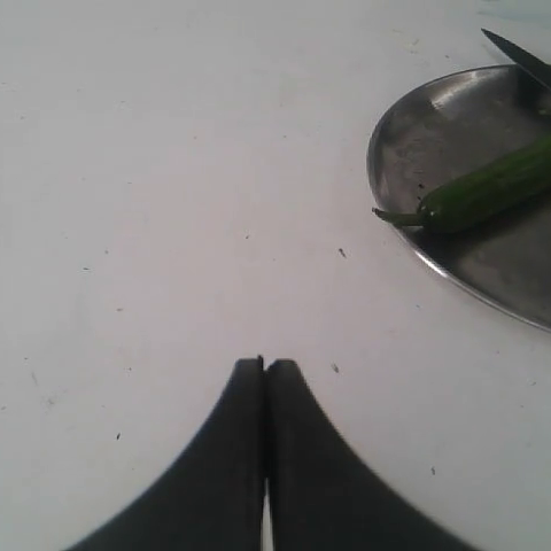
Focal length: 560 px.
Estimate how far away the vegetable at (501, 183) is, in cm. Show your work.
Actual span ≈ 2.8 cm
Endpoints: (493, 162), (511, 206)
Span in pixels = √((511 − 493)² + (206 − 162)²) = 48 px
Distance = focal length × actual span ÷ span in pixels = 560 × 2.8 ÷ 48 = 32.7 cm
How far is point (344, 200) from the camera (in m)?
0.37
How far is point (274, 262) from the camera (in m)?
0.32
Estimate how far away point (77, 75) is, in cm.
50.8
